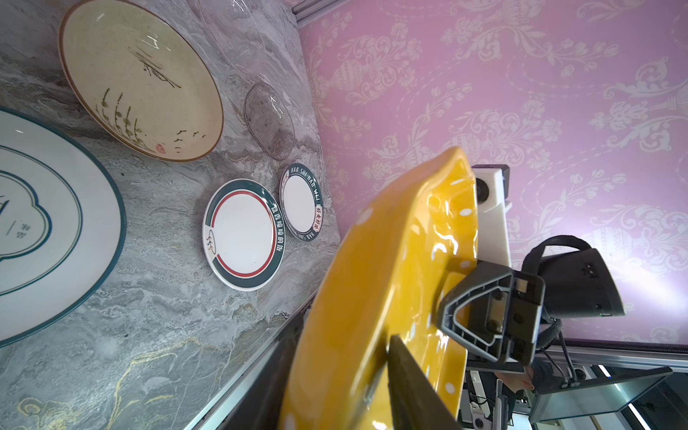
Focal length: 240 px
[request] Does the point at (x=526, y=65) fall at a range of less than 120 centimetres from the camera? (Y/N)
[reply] Y
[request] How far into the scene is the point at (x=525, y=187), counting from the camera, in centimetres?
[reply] around 62.5 centimetres
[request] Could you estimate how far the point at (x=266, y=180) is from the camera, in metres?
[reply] around 0.504 metres
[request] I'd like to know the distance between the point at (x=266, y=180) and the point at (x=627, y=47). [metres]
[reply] around 0.810 metres
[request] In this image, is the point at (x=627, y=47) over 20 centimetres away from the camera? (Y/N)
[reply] Y
